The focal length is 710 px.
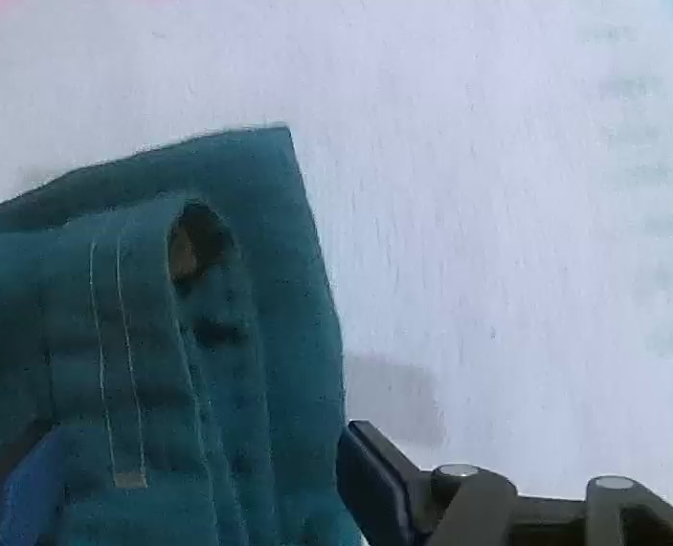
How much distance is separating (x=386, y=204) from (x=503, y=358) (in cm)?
6.6

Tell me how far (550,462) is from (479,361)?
0.124ft

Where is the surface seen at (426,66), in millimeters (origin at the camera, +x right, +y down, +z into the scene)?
(36, -79, 268)

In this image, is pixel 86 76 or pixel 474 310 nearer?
pixel 474 310

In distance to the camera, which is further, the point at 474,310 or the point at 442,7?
the point at 442,7

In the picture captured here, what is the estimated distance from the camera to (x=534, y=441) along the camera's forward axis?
0.202 m

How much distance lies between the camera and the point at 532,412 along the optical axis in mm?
205

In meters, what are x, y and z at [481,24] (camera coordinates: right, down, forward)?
(0.061, -0.099, 0.273)

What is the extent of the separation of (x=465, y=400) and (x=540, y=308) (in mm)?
38

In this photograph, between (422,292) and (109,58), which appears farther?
(109,58)

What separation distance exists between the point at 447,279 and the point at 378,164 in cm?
5.0

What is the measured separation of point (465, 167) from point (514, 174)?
1.7 centimetres

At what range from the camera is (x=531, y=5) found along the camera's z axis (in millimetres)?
274

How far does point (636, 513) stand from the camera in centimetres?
8.7

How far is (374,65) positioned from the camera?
271 mm

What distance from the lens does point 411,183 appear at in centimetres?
24.6

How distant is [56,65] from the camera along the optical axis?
303 mm

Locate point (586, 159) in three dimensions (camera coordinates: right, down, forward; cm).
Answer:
(8.9, -3.9, 23.9)

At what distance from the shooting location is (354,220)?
243 mm

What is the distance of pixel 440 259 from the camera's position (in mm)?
232

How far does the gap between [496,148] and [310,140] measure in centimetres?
6.8
